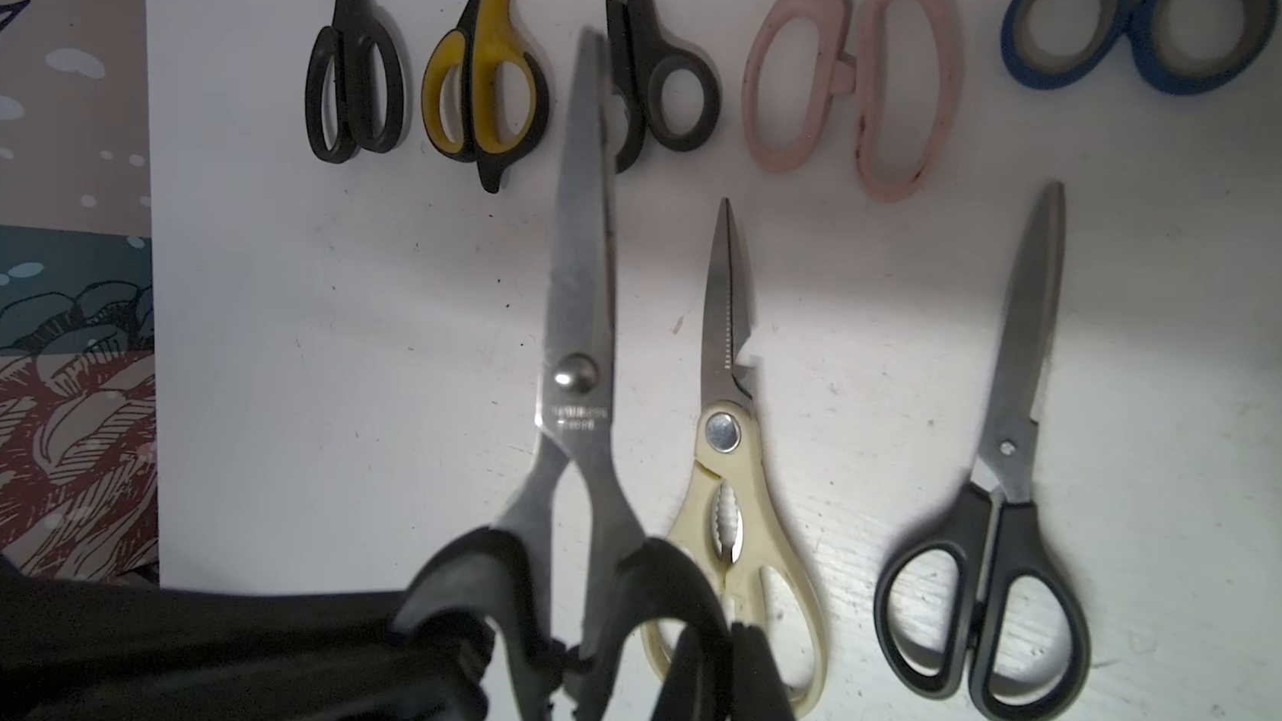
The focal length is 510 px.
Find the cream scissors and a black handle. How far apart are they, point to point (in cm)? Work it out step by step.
Cream scissors: at (726, 444), depth ≈ 21.1 cm
Black handle: at (959, 536), depth ≈ 17.9 cm
Offset across the image ≈ 8.5 cm
Depth offset = 21.1 - 17.9 = 3.2 cm
Distance = sqrt(offset across the image^2 + depth offset^2) = sqrt(8.5^2 + 3.2^2) = 9.1 cm
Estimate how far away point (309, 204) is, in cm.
30.3
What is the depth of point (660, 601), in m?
0.078
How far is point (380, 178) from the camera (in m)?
0.279
